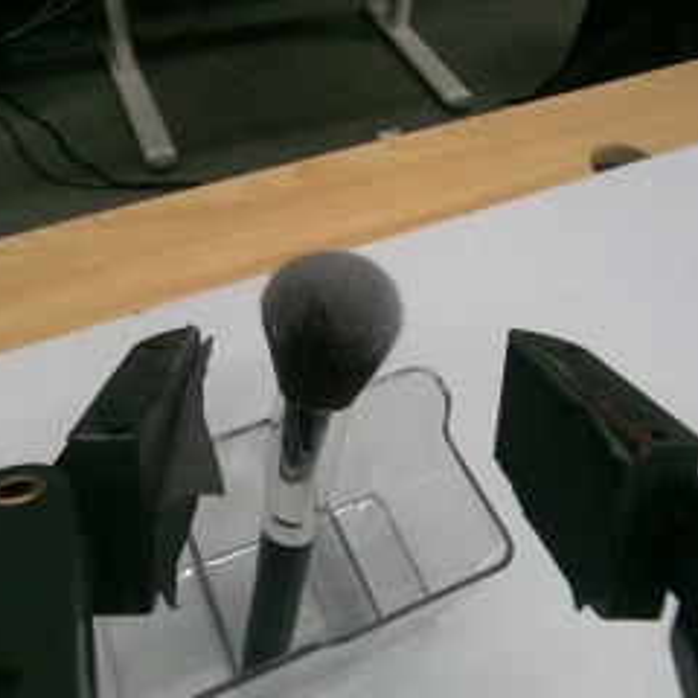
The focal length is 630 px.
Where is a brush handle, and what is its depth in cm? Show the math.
Pixel: (280, 559)
Opposite edges: (250, 602), (299, 610)
Span in the image = √((299 − 250)² + (610 − 602)²) = 50 px
True span ≈ 1.6 cm
Depth = focal length × true span / span in the image = 630 × 1.6 / 50 = 20.2 cm
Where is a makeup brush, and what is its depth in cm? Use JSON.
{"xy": [330, 303], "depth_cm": 14.5}
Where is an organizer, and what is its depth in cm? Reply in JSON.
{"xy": [411, 539], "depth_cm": 26.0}
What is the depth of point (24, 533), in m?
0.06
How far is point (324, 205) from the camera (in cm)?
40.8
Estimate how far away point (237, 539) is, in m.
0.26
